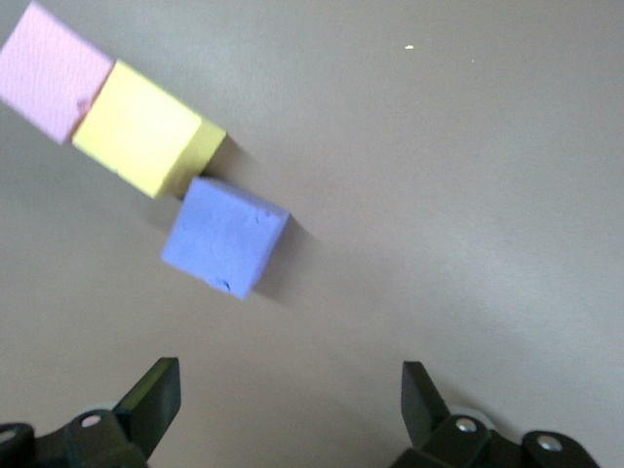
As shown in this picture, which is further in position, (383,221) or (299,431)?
(299,431)

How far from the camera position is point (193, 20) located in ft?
0.926

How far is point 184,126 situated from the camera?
0.236 m

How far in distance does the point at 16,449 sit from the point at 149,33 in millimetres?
287

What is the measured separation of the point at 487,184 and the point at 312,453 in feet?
0.888

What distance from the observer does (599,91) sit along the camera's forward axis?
0.282 m

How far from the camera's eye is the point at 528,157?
290 mm

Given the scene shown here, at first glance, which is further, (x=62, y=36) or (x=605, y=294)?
(x=605, y=294)

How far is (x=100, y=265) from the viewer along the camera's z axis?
0.311 metres

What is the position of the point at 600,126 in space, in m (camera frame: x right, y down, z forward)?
(0.217, -0.085, 0.286)

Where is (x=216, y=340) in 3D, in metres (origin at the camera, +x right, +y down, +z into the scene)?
(-0.082, 0.086, 0.317)

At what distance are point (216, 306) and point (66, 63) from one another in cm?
19.7

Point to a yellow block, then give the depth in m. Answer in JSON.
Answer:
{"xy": [141, 127], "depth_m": 0.237}

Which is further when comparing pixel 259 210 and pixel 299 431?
pixel 299 431

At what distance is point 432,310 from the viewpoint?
0.309 meters

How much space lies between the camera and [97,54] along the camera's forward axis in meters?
0.230

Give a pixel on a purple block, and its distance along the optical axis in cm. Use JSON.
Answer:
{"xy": [224, 236], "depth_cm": 24.6}

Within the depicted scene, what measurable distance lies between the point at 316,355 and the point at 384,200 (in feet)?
0.459

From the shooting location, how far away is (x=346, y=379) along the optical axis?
0.319 m
